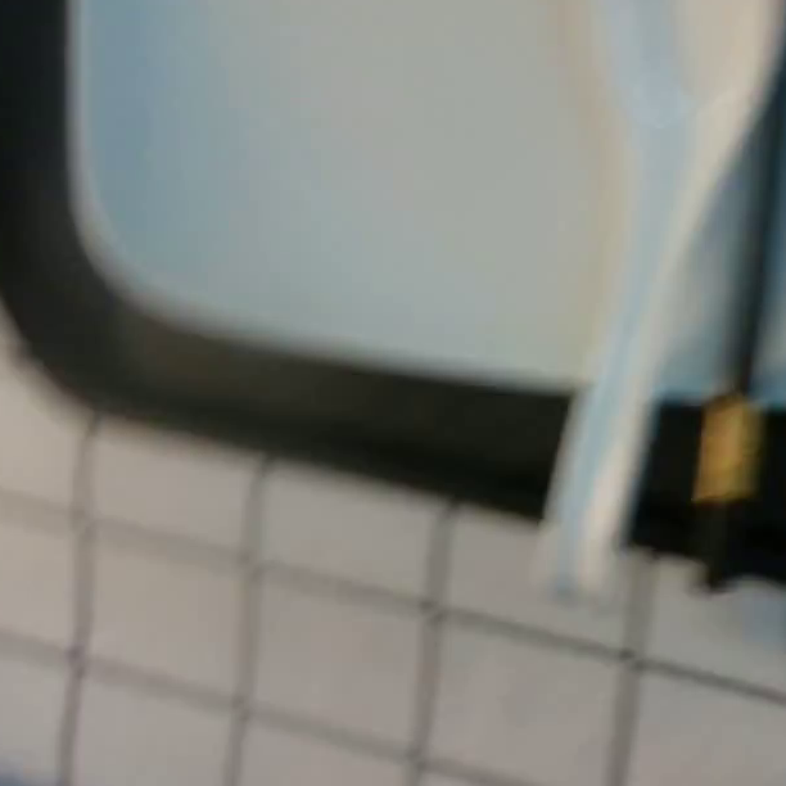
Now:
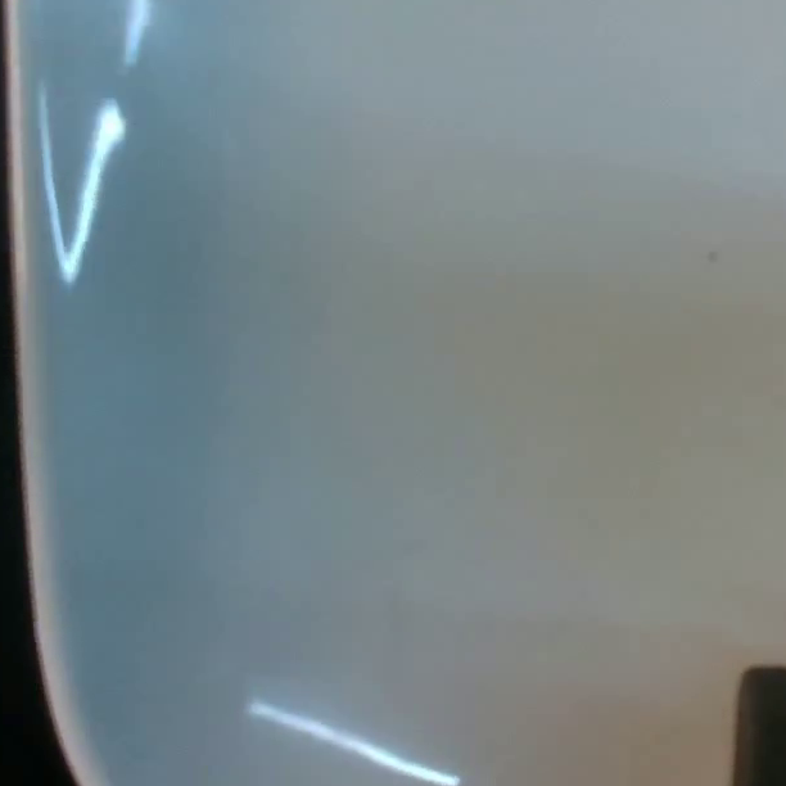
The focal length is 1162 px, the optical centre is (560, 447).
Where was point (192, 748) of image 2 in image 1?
[208, 297]
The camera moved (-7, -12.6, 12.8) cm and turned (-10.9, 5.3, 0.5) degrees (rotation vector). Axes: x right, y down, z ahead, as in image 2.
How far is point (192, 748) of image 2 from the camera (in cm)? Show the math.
In image 1: (208, 297)
Lens distortion: small
Without the rotation = (208, 297) rotated by (10.9, -5.3, -0.5) degrees = (65, 58)
Disparity in y = 58 - 748 = -690 px
Pixels from centre = 58 - 447 = -389 px
Depth = (focal length * move down - pixels from centre * move ahead) / disparity = (1162 * (-12.6) - (-389) * 12.8) / (-690) = (-14641.2 - (-4979.2)) / (-690) = -9662 / (-690) = 14.0 cm
